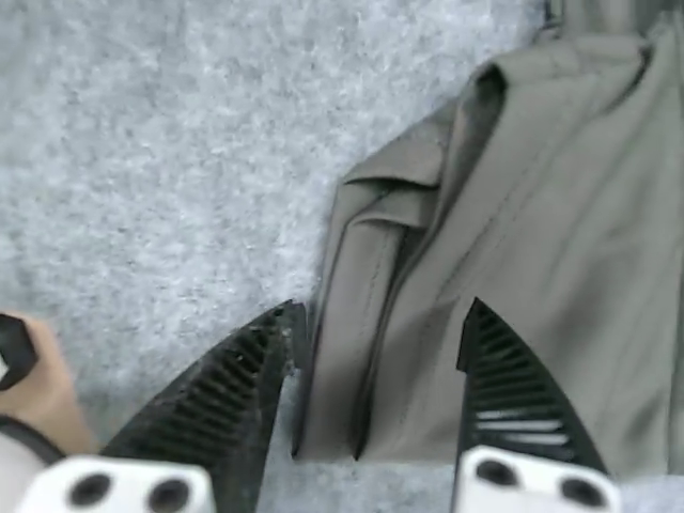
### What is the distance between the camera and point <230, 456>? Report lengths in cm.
8.2

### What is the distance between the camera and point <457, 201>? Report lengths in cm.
11.8

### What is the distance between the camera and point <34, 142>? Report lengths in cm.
10.6

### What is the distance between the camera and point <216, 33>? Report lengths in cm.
10.2

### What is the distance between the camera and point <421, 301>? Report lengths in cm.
12.8

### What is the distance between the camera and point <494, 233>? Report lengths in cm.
12.2

